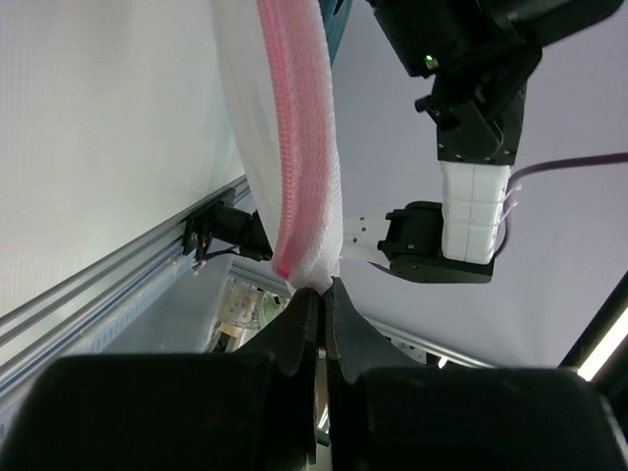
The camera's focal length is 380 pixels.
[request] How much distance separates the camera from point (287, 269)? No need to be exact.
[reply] approximately 13 cm
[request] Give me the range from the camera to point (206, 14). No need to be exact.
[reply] approximately 39 cm
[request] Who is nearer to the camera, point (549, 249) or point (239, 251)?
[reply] point (239, 251)
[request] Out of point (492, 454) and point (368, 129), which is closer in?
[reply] point (492, 454)
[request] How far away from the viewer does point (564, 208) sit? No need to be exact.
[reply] approximately 90 cm
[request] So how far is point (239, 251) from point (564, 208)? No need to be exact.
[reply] approximately 77 cm
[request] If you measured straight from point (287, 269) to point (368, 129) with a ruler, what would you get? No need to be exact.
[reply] approximately 82 cm
